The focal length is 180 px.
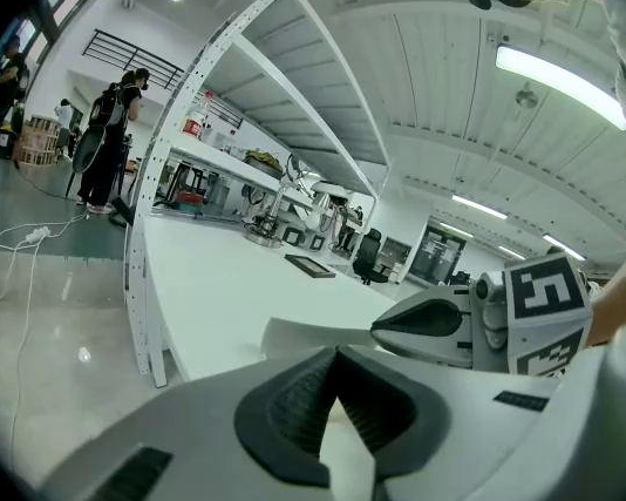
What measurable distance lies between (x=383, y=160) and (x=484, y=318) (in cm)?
203.5

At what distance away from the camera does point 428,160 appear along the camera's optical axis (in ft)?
9.065

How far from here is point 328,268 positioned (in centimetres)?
67.9

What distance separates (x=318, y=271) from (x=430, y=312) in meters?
0.391

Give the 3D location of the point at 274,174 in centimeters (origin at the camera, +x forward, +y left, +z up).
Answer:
(114.7, 26.3, 51.5)

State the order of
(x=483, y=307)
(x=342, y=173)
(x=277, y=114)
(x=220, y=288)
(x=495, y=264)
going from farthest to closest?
1. (x=495, y=264)
2. (x=342, y=173)
3. (x=277, y=114)
4. (x=220, y=288)
5. (x=483, y=307)

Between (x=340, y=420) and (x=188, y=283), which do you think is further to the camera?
(x=188, y=283)

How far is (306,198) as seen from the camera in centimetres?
102.3

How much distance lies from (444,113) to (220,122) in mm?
5523

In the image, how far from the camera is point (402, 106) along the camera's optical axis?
1.850 meters

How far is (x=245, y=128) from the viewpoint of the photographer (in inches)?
181.85

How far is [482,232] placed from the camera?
341.1cm

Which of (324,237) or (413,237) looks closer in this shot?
(324,237)

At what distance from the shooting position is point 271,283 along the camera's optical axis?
0.377 metres

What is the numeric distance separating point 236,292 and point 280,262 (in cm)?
26.0

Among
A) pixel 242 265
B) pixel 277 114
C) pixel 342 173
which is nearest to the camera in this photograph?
pixel 242 265

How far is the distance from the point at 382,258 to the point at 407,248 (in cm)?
68.7

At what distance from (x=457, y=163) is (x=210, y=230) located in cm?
367.5

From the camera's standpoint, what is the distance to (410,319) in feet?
0.546

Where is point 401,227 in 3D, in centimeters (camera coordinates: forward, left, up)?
(415.1, -224.8, 61.7)

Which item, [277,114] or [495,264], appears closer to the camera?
[277,114]

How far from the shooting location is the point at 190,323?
0.177 metres

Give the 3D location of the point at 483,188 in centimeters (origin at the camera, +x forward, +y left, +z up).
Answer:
(247.2, -332.1, 128.0)
